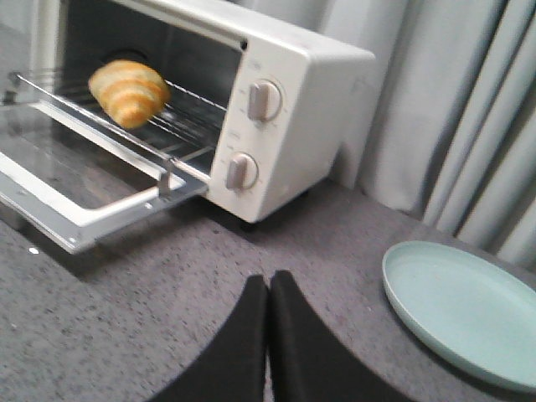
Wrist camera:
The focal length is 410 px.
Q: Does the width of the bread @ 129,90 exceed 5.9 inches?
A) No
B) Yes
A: A)
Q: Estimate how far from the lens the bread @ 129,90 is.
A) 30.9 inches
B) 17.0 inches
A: B)
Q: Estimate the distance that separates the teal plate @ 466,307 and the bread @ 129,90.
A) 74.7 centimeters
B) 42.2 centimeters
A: B)
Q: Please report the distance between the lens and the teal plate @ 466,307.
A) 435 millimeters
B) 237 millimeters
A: A)
